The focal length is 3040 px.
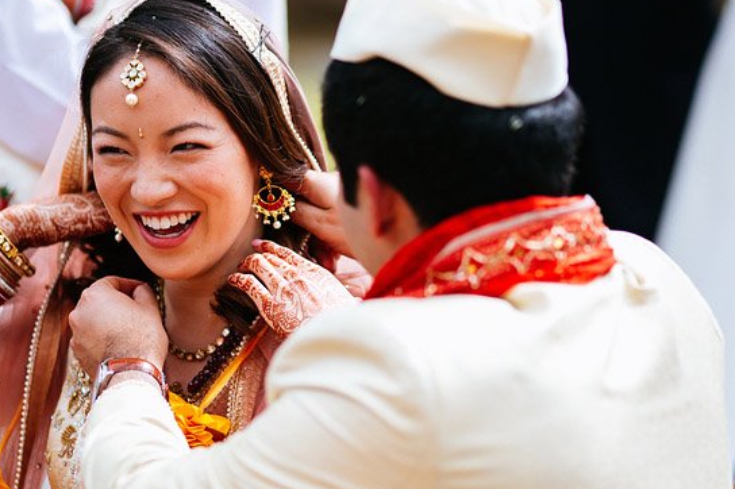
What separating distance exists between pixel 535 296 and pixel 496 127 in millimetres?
187

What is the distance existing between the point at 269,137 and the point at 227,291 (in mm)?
247

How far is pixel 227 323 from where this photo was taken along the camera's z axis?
467cm

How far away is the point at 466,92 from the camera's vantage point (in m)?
3.25

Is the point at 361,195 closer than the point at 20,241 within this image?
Yes

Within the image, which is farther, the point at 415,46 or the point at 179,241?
the point at 179,241

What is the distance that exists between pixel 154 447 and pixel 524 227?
512mm

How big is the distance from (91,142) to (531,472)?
1689 millimetres

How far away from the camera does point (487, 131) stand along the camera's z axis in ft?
10.7

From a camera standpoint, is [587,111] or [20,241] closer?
[20,241]

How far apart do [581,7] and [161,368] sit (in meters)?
4.83

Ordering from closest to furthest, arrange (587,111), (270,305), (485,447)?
(485,447) < (270,305) < (587,111)

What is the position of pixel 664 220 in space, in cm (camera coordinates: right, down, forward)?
(90, -7, 920)

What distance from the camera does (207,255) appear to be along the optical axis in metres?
4.53

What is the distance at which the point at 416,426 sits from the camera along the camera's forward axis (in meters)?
3.05

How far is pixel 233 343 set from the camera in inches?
183

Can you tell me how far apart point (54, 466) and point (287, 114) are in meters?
0.64

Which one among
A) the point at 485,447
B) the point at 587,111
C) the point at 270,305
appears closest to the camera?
the point at 485,447

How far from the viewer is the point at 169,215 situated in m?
4.47

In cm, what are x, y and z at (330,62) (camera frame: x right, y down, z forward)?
(-4, -21, 352)

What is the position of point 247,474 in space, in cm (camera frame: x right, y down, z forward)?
(-12, 24, 315)

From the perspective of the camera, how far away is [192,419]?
432 centimetres

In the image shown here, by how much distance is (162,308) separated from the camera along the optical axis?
484 cm
